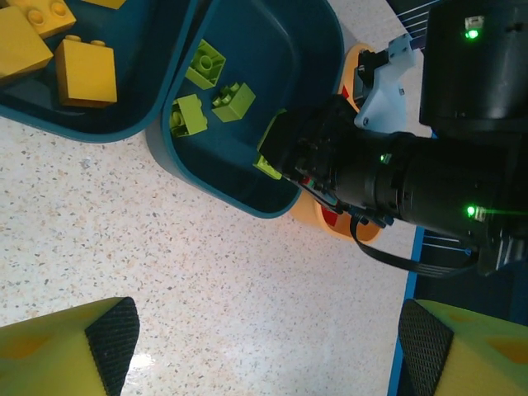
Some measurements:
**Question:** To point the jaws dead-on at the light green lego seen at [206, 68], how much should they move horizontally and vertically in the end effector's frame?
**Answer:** 6.0 centimetres to the left / 4.4 centimetres up

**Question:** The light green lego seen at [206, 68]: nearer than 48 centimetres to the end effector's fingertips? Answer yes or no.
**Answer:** yes

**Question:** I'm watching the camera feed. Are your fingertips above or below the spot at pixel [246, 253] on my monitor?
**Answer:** below

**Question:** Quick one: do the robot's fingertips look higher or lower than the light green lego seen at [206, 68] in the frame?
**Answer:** lower

